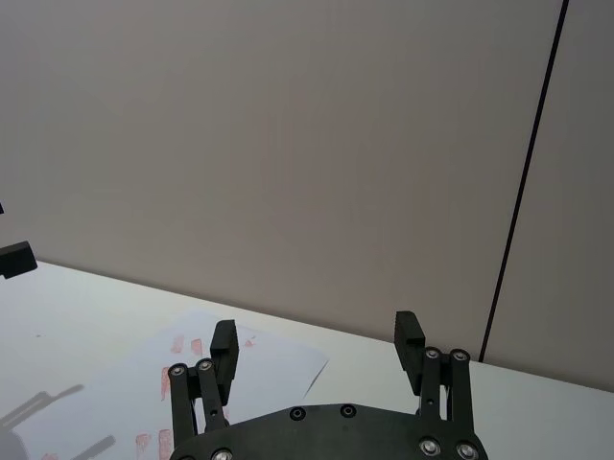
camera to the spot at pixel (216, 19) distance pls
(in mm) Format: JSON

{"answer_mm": 380}

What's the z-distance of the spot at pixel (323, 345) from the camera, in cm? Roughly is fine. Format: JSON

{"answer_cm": 44}

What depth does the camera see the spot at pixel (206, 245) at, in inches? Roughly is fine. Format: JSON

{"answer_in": 19}

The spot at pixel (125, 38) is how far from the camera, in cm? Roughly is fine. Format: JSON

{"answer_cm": 43}

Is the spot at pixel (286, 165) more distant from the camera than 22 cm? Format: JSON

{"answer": true}

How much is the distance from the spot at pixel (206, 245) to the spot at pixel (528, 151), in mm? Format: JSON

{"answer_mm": 375}

